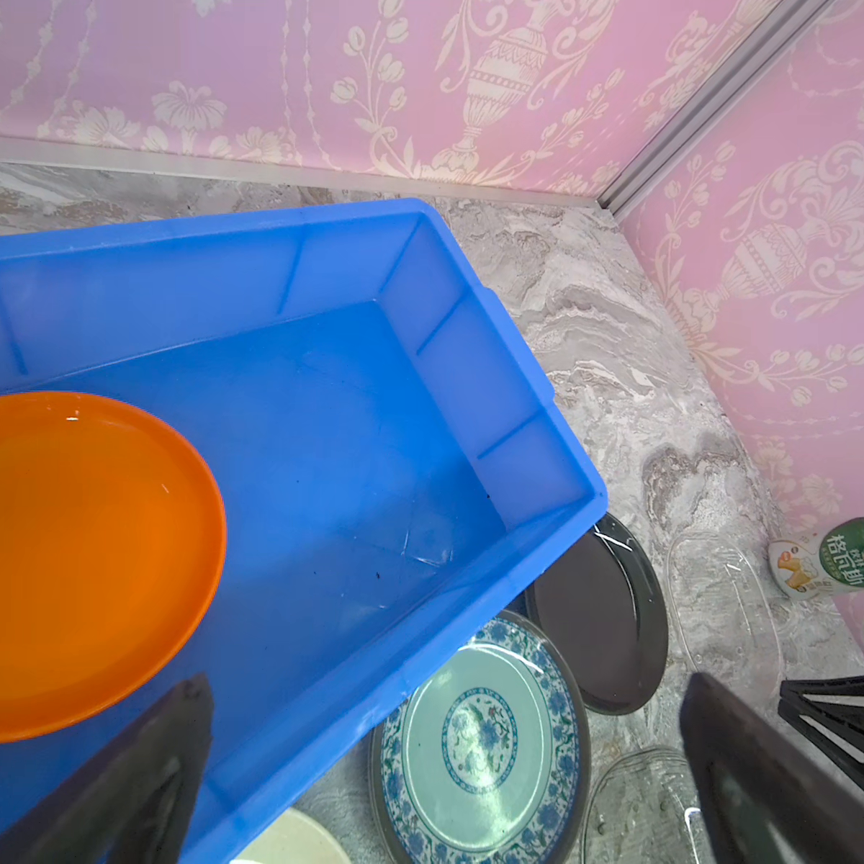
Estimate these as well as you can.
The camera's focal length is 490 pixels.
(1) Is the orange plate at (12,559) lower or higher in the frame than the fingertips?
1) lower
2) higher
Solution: 2) higher
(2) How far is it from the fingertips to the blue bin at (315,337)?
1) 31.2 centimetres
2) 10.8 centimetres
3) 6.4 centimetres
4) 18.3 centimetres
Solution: 1) 31.2 centimetres
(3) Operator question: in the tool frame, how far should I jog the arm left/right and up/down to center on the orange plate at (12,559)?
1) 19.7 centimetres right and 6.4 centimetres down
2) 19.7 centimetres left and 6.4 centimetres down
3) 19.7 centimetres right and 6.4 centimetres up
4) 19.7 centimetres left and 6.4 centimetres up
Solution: 2) 19.7 centimetres left and 6.4 centimetres down
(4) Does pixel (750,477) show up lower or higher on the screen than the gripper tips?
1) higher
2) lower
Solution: 1) higher
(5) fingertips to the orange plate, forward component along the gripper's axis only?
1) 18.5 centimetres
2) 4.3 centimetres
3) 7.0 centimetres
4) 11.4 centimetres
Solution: 4) 11.4 centimetres
